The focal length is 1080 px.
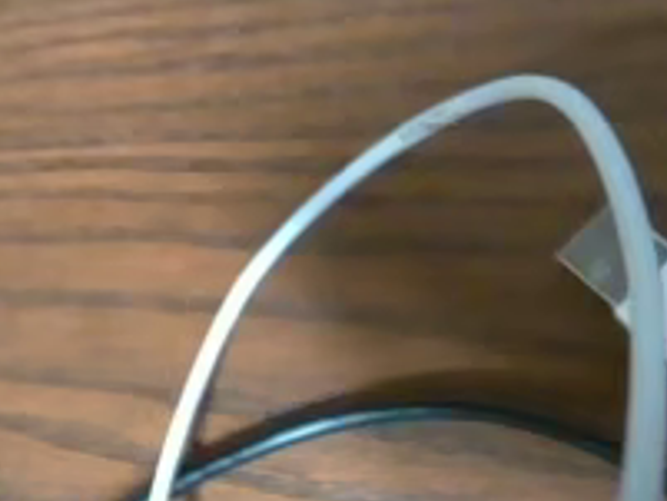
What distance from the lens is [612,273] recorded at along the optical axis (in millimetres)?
174

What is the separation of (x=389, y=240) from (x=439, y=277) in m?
0.010

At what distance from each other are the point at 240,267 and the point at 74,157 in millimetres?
42

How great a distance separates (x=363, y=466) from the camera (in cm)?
17.8

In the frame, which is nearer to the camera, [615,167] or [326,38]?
[615,167]

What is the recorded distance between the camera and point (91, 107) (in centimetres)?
20.7

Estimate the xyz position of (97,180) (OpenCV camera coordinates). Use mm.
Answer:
(-45, -13, 203)

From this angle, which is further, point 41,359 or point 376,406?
point 41,359

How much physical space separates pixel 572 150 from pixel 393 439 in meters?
0.054

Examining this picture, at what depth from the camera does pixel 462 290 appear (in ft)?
0.590

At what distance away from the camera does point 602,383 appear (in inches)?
6.75

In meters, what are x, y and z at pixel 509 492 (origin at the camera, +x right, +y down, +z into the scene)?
(0.026, 0.037, 0.172)

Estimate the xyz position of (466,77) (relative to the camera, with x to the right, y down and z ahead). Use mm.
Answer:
(21, -28, 187)

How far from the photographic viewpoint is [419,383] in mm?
179

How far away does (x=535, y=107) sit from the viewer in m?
0.183

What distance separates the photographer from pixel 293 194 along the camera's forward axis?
19.1 cm

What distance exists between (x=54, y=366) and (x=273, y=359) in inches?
1.71

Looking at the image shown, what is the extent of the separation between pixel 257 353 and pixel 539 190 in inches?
2.09

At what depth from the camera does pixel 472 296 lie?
0.179 metres

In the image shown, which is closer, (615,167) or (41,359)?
(615,167)

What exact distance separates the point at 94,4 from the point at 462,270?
9.1cm
